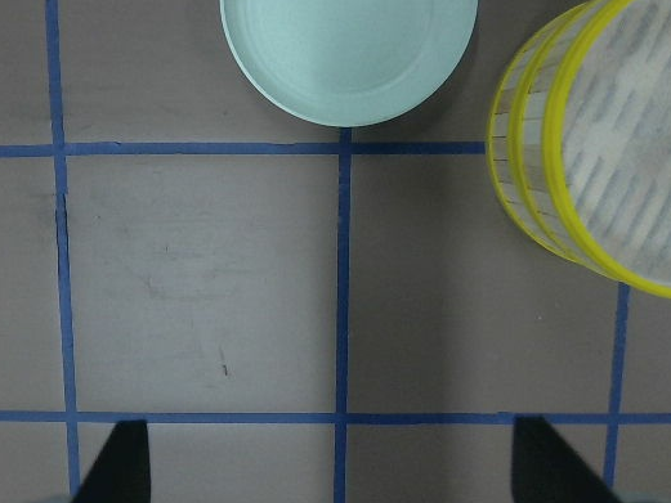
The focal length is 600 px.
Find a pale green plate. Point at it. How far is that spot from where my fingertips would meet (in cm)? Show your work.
Where the fingertips would meet: at (326, 431), depth ≈ 16.0 cm
Pale green plate: at (349, 3), depth ≈ 48.0 cm
Ahead = object depth - fingertip depth = 48.0 - 16.0 = 32.0 cm
Right of the fingertips ≈ 4.2 cm
Down from the fingertips ≈ -22.9 cm
Straight-line distance = sqrt(ahead^2 + right^2 + down^2) = sqrt(32.0^2 + 4.2^2 + (-22.9)^2) = 39.6 cm
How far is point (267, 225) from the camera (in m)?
0.508
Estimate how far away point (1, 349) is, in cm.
52.7
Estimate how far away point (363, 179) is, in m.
0.502
